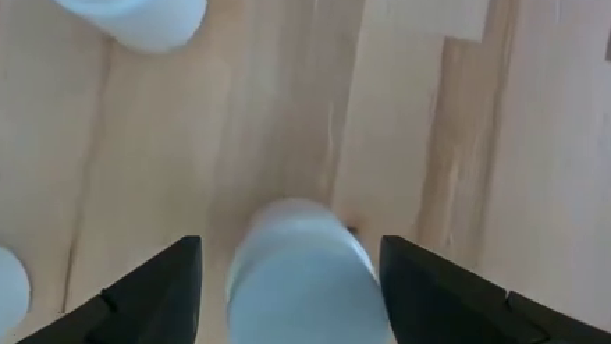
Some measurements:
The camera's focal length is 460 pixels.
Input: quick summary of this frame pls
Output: A wrist camera looks down at a light wood surface with a few smooth white objects, one of them between two black gripper fingers.
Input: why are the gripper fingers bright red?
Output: they aren't, they're black
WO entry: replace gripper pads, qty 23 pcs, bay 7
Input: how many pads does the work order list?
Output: It lists 23 pcs.
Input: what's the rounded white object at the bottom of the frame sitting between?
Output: the two black gripper fingers
